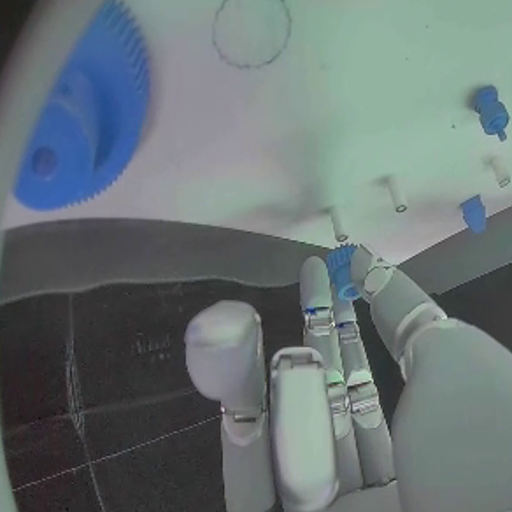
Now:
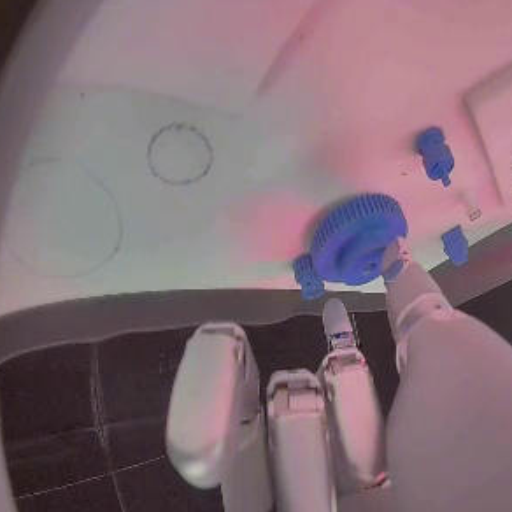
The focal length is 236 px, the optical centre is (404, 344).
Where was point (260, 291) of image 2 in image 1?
[273, 242]
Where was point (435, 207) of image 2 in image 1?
[464, 172]
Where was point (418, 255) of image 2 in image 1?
[436, 222]
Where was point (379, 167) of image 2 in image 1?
[435, 113]
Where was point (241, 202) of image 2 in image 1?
[292, 113]
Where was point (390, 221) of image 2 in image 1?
moved
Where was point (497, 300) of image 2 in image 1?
[486, 286]
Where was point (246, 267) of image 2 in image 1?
[268, 204]
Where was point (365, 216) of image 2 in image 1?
moved
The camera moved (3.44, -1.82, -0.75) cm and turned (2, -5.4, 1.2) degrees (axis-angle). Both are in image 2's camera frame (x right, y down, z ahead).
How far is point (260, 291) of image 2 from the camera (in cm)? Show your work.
Same point in image 1: (273, 242)
Lens distortion: too large to triangulate
Estimated depth ≈ 16.7 cm
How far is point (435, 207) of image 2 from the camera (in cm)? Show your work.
Same point in image 1: (464, 172)
Lens distortion: too large to triangulate
Estimated depth ≈ 15.8 cm
